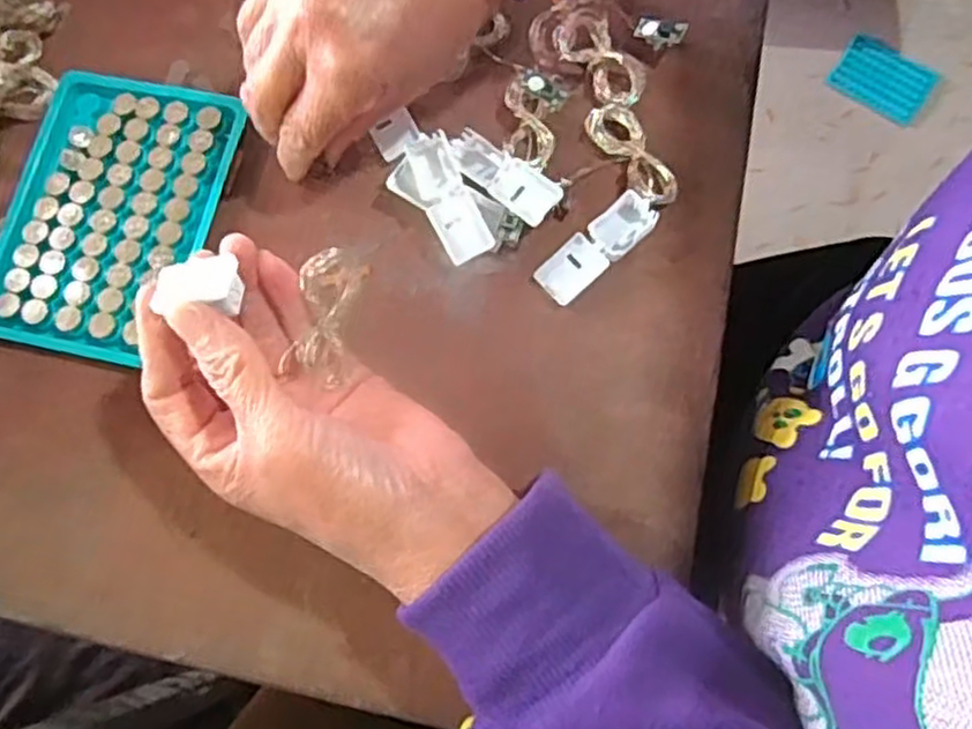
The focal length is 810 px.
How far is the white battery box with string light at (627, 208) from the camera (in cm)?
34.9
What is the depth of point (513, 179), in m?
0.341
